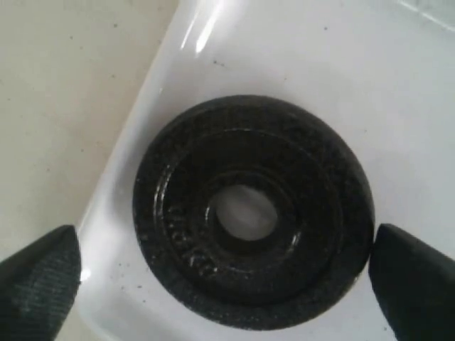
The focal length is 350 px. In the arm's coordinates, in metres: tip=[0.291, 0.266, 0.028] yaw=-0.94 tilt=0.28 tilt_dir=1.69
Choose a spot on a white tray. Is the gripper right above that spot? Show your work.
White tray: pixel (367, 64)
Spot straight below the gripper: (227, 244)
Gap right in the image ≈ 0.042 m
Gap up in the image ≈ 0.063 m
Image right, in the arm's axes = (cos(yaw), sin(yaw)) = (cos(-0.94), sin(-0.94)) = (0.590, -0.808)
Image up, in the arm's axes = (-sin(yaw), cos(yaw)) = (0.808, 0.590)
Move = gap right × image right + gap up × image up = 0.042 × (0.590, -0.808) + 0.063 × (0.808, 0.590) = (0.076, 0.003) m
New position = tip + move = (0.291, 0.266) + (0.076, 0.003) = (0.367, 0.269) m
Distance to move = √(0.076² + 0.003²) = 0.076 m
Lined up (within 0.02 m)? 0.076 ≥ 0.02, so no
